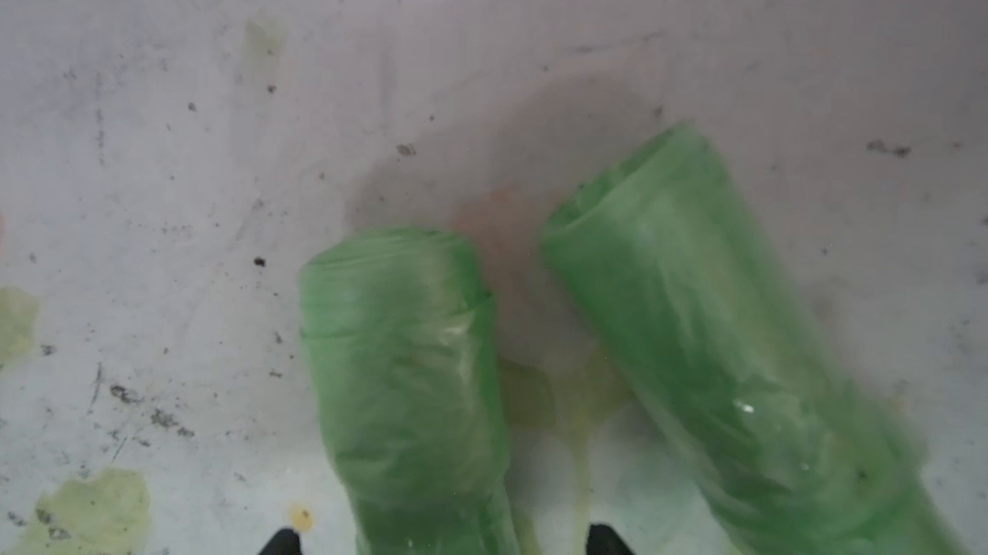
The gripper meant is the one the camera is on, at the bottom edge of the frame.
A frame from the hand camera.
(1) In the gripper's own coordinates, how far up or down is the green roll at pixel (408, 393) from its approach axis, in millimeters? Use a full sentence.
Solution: The vertical component of the green roll at pixel (408, 393)'s offset from the gripper axis, in the wrist image, is 32 mm up.
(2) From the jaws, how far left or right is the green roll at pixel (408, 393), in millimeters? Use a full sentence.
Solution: The lateral offset of the green roll at pixel (408, 393) from the gripper fingertips is 7 mm left.
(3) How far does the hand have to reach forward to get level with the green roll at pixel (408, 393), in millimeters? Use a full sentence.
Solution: In the pointing direction, the distance still to close between the jaws and the green roll at pixel (408, 393) is 6 mm.
